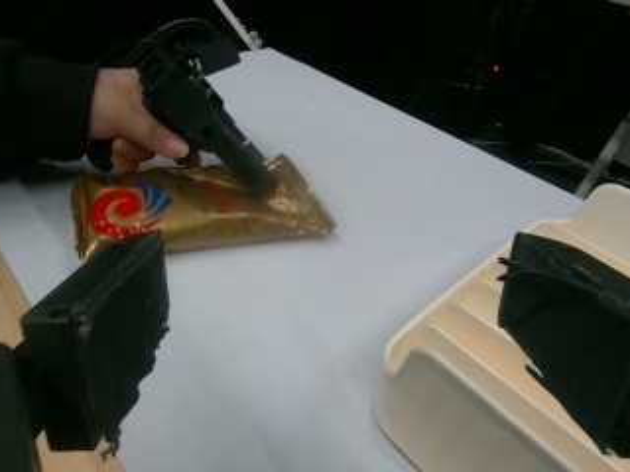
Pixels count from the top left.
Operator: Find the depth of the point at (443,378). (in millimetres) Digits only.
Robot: 175
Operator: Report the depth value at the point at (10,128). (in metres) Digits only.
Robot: 0.295
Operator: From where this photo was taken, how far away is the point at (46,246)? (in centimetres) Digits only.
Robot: 30.3
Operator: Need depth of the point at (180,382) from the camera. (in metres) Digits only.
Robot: 0.240
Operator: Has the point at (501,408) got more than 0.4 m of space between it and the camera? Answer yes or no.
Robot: No
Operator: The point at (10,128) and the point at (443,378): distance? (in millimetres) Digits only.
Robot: 327
